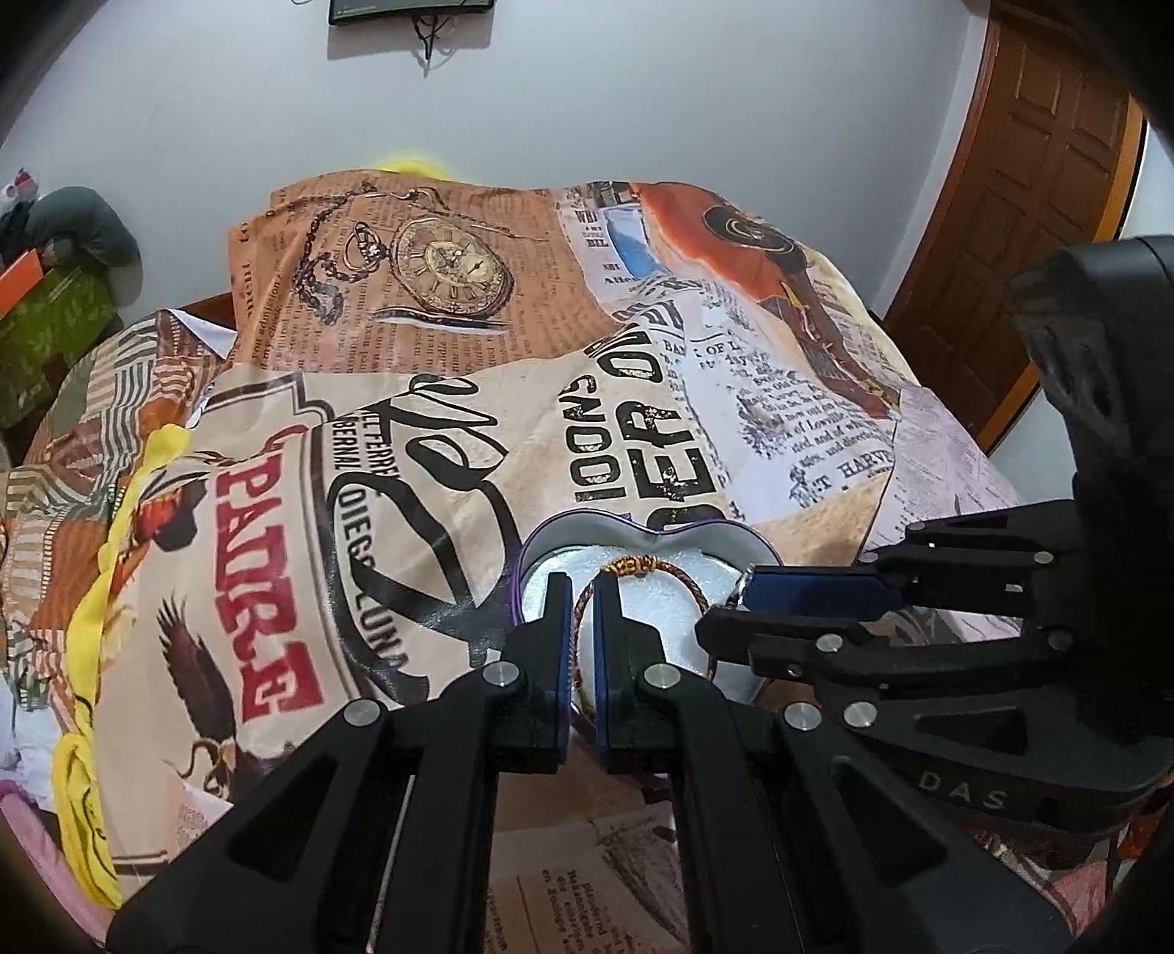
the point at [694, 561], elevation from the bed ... 0.018m
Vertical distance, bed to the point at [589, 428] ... 0.000m
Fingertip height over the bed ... 0.039m
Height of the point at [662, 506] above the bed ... 0.000m
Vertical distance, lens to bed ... 0.161m
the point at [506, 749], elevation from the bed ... 0.078m
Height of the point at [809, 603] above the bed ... 0.050m
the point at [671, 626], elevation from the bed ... 0.019m
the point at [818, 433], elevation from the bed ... 0.018m
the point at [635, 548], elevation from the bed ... 0.016m
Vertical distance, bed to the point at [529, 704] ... 0.075m
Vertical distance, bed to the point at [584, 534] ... 0.018m
